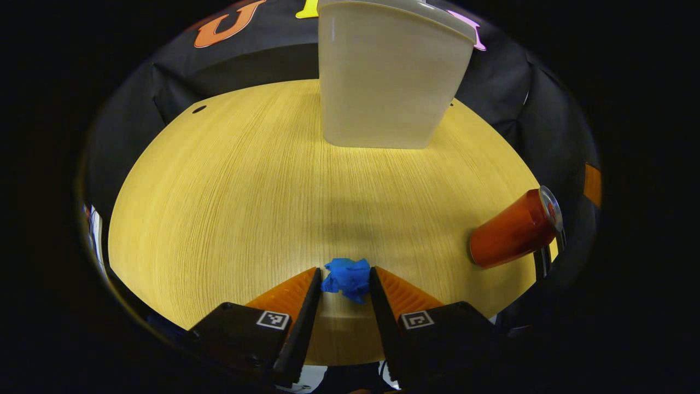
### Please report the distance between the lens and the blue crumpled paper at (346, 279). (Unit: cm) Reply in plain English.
That's 13.5 cm.

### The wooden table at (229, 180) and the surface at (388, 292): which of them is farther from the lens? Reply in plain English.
The farther one is the wooden table at (229, 180).

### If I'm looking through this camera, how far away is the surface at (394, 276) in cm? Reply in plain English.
Its depth is about 12.1 cm.

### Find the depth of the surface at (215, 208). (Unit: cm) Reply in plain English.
The camera is 17.9 cm from the surface at (215, 208).

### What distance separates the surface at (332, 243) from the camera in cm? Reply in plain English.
Around 17.0 cm.

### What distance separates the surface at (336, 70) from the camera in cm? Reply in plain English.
Around 14.0 cm.

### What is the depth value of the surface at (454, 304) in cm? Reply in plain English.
The camera is 6.5 cm from the surface at (454, 304).

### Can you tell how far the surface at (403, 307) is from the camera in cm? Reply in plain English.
The surface at (403, 307) sits about 7.9 cm away.

